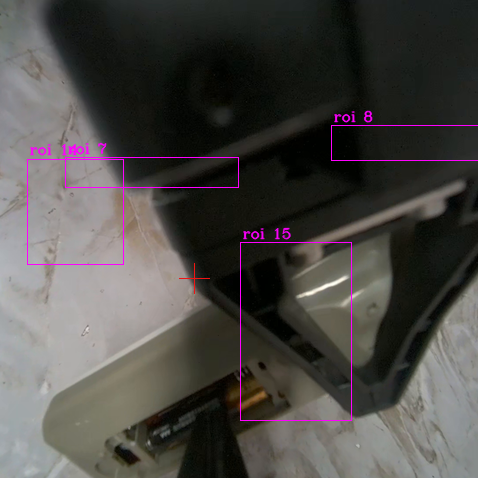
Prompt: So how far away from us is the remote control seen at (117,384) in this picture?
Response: 3.6 in or so.

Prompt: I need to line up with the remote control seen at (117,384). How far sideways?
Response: Probably 1.1 in left.

